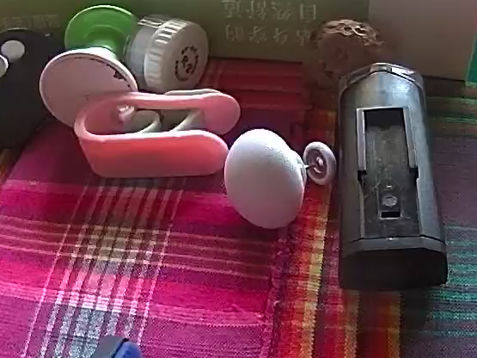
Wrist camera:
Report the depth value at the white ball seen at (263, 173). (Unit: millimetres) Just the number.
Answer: 130
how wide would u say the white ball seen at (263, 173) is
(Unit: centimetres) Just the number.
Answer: 2.4
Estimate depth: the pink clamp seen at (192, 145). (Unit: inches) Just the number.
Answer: 5.7
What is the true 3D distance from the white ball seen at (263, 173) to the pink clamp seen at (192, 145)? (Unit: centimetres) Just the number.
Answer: 2.7
